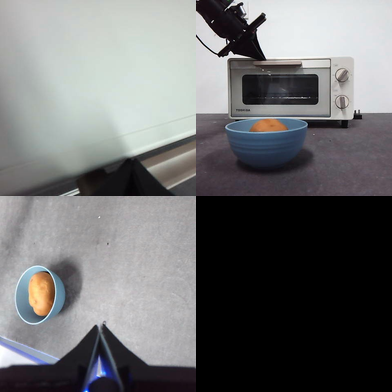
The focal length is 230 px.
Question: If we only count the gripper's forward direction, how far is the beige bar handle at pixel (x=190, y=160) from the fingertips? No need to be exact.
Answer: 0.04 m

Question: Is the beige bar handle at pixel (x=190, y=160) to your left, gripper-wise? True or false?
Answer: false

